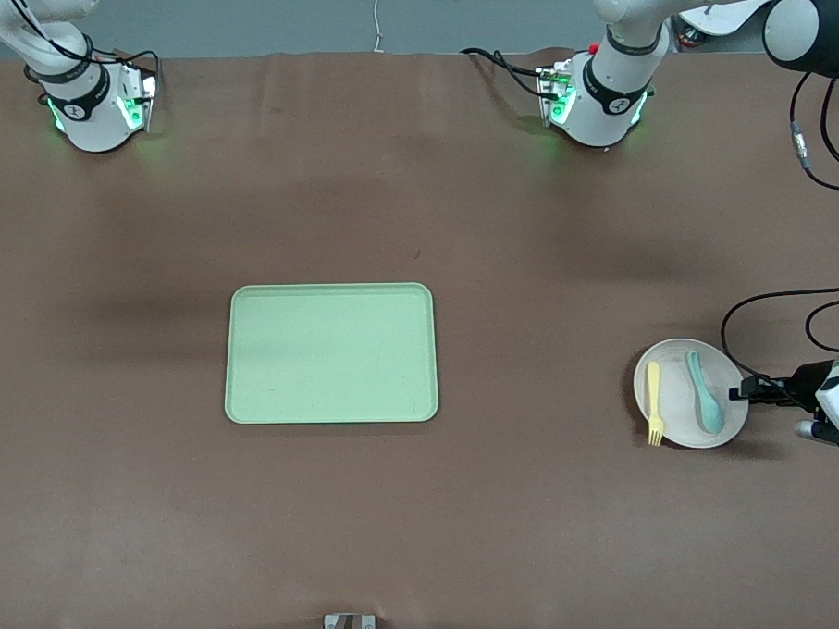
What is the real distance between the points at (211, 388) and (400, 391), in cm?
34.7
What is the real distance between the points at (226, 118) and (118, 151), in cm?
23.9
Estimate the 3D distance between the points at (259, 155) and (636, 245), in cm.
78.8
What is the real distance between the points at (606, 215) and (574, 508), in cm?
58.5
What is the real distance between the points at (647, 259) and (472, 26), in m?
1.728
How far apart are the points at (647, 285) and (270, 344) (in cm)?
73.0
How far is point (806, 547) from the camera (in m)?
0.996
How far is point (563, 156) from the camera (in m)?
1.285
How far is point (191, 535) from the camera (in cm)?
102.6
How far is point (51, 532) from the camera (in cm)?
103.1
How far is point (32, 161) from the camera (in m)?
1.294
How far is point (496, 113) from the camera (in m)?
1.322
